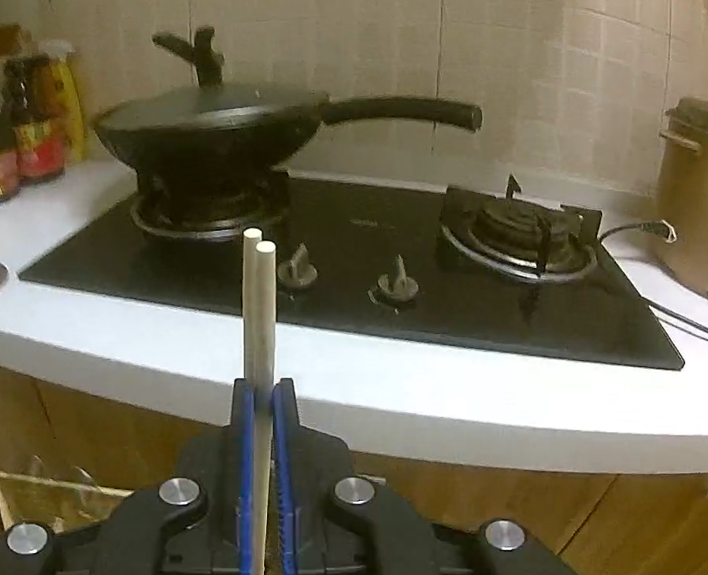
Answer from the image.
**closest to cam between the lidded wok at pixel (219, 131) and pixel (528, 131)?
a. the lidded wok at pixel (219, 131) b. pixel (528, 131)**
a

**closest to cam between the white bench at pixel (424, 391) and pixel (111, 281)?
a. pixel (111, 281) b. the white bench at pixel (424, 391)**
b

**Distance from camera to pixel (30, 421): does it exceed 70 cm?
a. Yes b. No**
b

